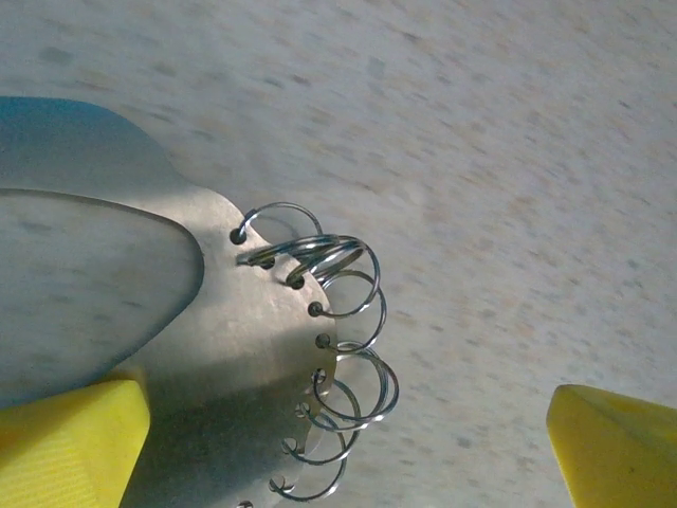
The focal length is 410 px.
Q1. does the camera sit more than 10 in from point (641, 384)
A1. no

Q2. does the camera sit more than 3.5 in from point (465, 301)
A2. yes

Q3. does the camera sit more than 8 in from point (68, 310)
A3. no

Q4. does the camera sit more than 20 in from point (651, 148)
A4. no

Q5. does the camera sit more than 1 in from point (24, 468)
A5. yes

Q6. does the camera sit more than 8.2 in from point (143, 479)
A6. no

